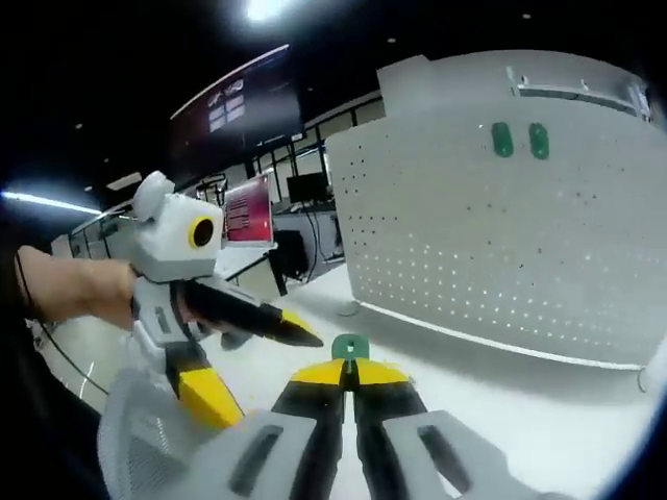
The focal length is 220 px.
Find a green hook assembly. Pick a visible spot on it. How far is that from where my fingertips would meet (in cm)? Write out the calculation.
Where the fingertips would meet: pixel (365, 345), depth ~ 12.8 cm
Green hook assembly: pixel (351, 348), depth ~ 13.5 cm
Forward = object depth - fingertip depth = 13.5 - 12.8 = 0.7 cm
Right of the fingertips ~ -0.8 cm
Down from the fingertips ~ 0.5 cm
Straight-line distance = sqrt(forward**2 + right**2 + down**2) = sqrt(0.7**2 + (-0.8)**2 + 0.5**2) = 1.2 cm
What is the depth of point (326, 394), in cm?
7.0
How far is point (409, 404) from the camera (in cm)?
6.2
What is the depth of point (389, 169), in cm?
32.7
